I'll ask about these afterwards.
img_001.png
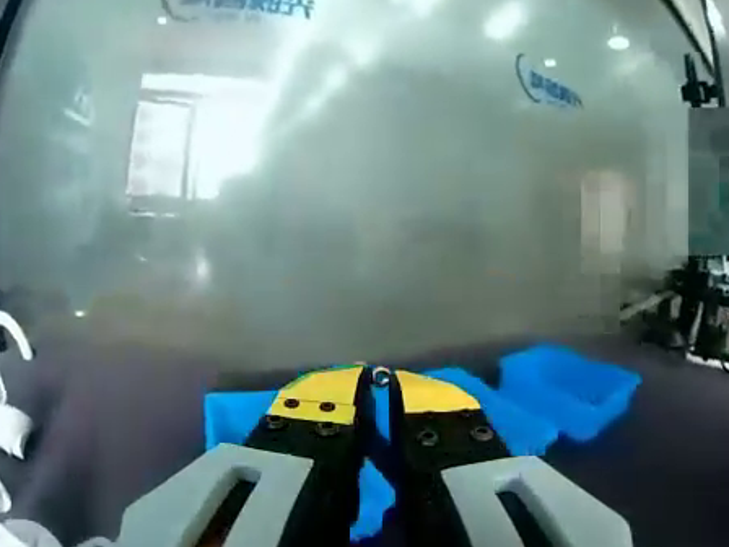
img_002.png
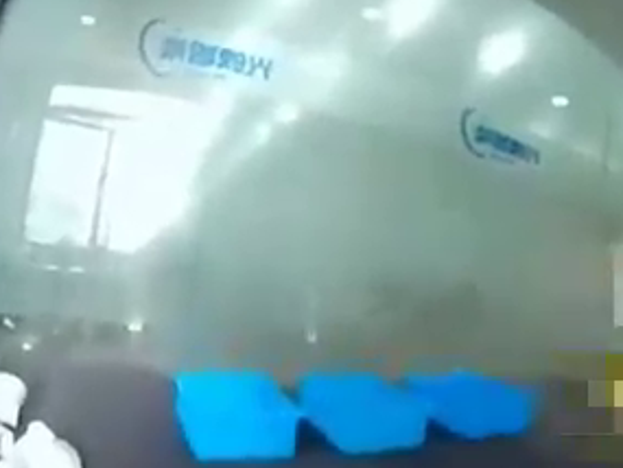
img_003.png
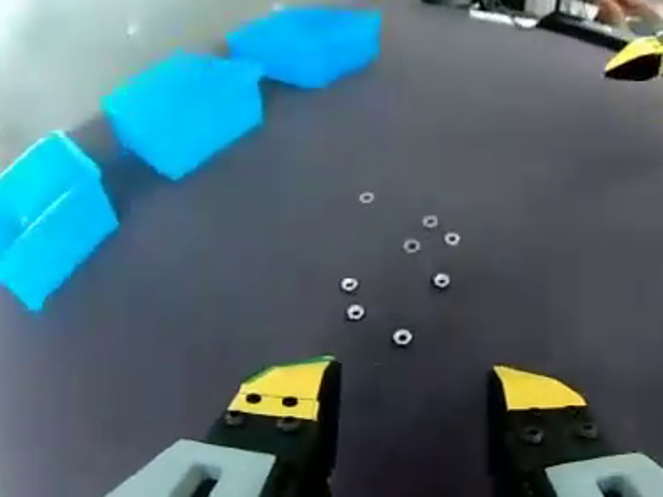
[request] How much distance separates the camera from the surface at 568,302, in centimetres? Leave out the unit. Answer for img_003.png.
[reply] 17.2
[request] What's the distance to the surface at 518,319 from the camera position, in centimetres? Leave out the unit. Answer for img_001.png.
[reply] 66.7
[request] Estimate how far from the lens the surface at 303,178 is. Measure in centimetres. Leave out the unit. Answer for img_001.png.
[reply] 44.8
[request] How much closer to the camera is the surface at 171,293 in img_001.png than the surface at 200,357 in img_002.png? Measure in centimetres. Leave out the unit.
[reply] 31.7
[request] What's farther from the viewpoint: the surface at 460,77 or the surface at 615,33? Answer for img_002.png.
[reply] surface at 615,33
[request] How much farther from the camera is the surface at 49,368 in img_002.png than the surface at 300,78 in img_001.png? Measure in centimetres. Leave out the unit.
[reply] 23.1
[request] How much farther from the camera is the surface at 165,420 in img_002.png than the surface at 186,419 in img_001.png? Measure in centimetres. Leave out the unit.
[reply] 19.7
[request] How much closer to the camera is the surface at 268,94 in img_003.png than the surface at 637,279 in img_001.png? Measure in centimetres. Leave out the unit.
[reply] 52.7
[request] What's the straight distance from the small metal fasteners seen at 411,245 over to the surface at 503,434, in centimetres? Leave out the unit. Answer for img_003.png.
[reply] 15.2
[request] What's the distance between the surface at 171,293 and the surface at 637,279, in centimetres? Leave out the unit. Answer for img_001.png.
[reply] 126.7
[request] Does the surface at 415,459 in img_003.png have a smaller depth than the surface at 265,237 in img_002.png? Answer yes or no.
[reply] Yes
